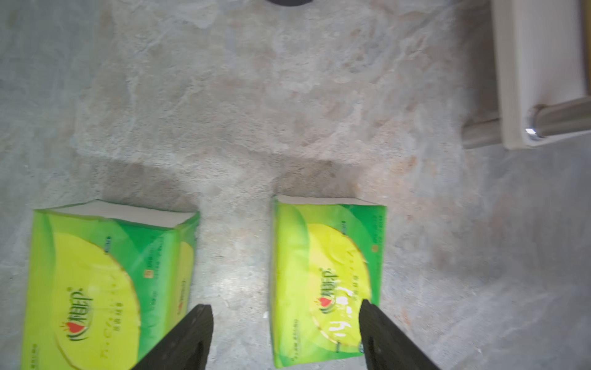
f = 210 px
Along the approach direction, how far is the green pack @ (329, 233) past the fingertips?
7.4 cm
lateral delta fingertips to the green pack @ (329, 233)
3.4 cm to the right
